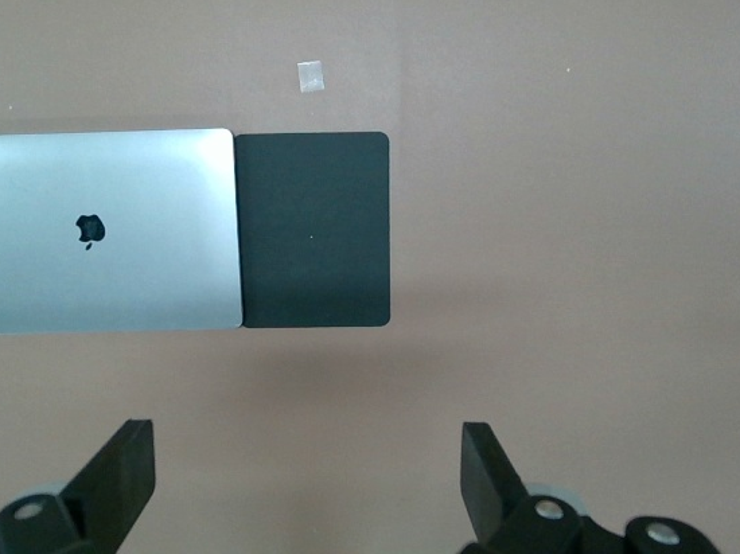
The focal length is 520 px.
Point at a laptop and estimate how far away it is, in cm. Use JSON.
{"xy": [85, 231], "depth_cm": 52.5}
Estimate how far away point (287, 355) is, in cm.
56.5
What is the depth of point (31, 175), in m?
0.517
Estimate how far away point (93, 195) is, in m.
0.520
